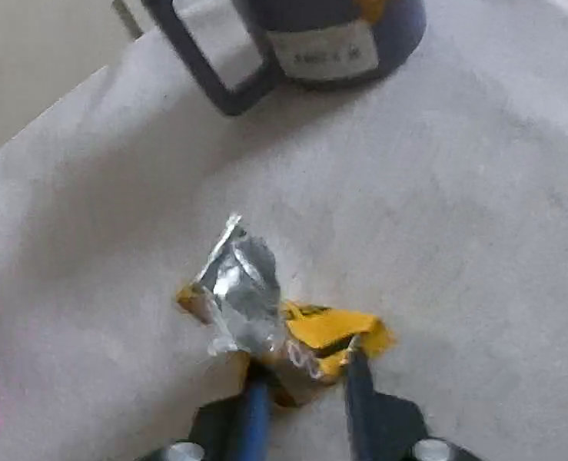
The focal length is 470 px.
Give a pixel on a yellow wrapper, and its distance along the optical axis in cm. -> column 327, row 335, 13.1 cm
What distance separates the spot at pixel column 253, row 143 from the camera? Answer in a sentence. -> I'd say 20.2 cm.
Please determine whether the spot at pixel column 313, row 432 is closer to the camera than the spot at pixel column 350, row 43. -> Yes.
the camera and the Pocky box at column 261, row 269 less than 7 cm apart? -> No Pocky box in view, so I can't say.
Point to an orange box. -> The camera can't see the orange box from here.
